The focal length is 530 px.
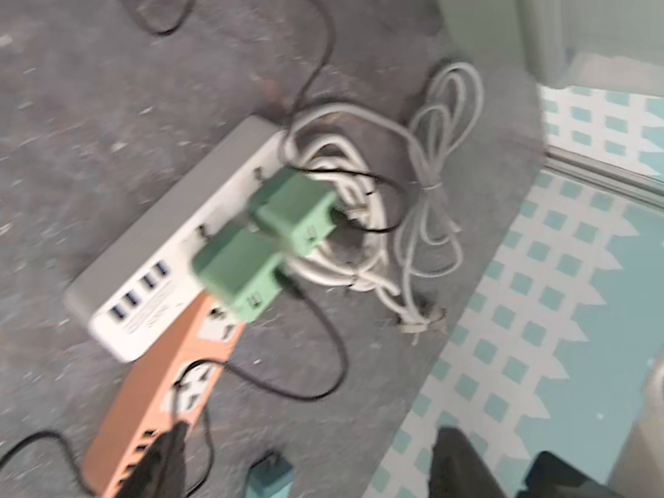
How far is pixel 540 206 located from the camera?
0.940 m

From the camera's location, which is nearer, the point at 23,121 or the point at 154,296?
the point at 23,121

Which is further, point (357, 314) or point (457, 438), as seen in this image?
point (357, 314)

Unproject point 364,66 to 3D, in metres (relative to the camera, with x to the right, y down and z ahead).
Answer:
(0.026, -0.142, 0.418)

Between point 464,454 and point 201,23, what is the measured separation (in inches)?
10.46

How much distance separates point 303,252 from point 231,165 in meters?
0.067

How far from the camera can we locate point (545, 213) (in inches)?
36.67

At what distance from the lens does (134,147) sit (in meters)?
0.287

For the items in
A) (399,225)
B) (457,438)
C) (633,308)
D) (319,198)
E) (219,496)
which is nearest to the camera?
(457,438)

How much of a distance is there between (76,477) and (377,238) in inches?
11.25

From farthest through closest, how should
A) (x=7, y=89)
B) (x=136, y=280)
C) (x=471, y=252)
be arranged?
1. (x=471, y=252)
2. (x=136, y=280)
3. (x=7, y=89)

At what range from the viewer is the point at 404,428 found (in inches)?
34.44

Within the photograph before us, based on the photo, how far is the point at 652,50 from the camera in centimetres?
37.1

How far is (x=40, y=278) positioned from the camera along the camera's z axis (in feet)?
0.908

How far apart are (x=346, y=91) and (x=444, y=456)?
1.162ft

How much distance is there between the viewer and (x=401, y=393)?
77.1 centimetres

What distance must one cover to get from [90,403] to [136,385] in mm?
29

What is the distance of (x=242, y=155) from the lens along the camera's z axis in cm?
32.3

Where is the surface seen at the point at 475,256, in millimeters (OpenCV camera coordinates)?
(210, 5, 794)

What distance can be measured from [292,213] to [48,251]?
135 millimetres

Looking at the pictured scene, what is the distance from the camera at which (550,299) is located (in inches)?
34.31

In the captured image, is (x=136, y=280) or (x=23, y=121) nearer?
(x=23, y=121)

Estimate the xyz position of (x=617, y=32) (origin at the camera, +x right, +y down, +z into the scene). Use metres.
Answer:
(0.207, -0.149, 0.375)
